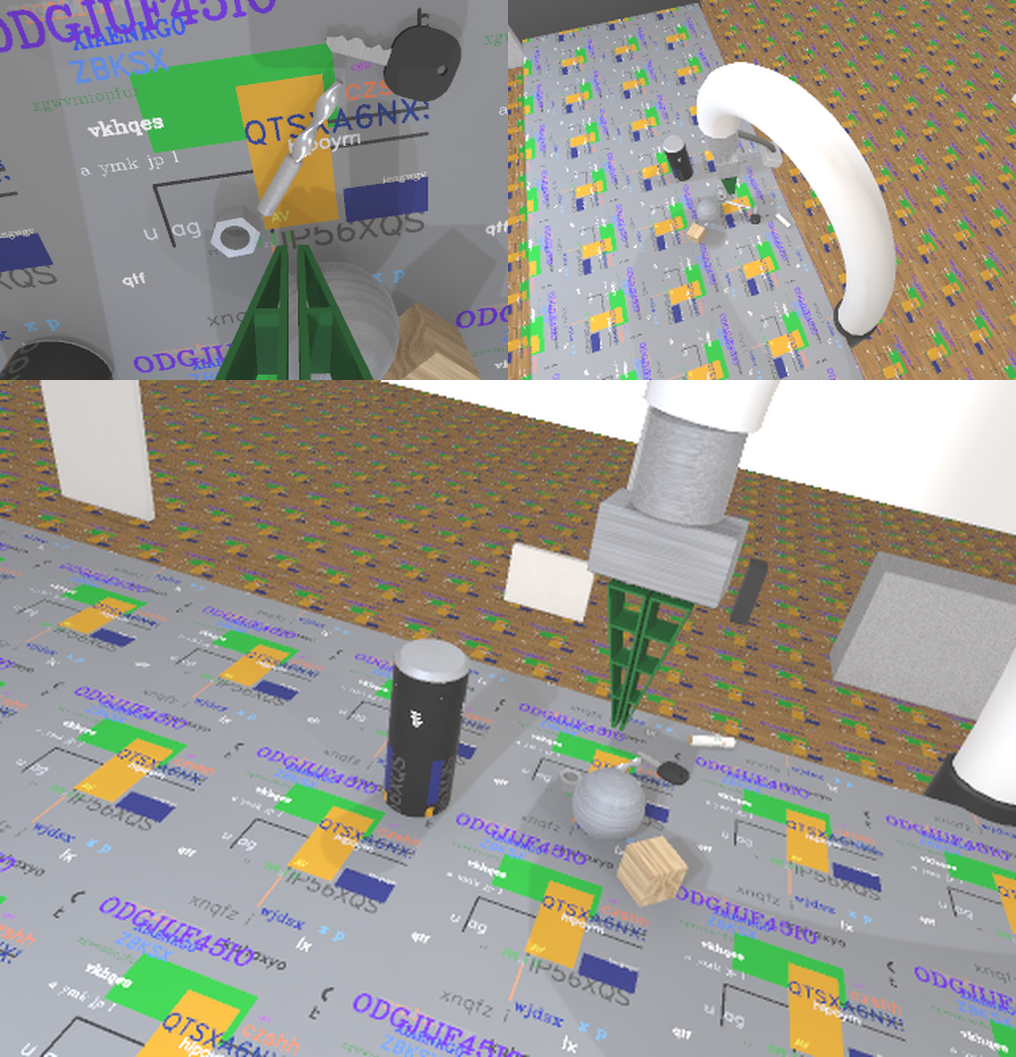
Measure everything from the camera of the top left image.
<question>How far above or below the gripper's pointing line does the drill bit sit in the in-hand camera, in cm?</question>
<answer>Up by 1.3 centimeters.</answer>
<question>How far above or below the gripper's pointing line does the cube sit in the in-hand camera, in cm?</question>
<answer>Down by 8.2 centimeters.</answer>
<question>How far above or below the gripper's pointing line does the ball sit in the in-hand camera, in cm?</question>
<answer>Down by 4.0 centimeters.</answer>
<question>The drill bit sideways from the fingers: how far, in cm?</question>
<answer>Right by 0.3 centimeters.</answer>
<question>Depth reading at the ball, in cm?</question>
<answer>17.4 centimeters.</answer>
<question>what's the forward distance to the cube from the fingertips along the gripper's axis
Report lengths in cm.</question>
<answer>3.0 centimeters.</answer>
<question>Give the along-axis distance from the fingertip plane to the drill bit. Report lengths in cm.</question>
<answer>5.5 centimeters.</answer>
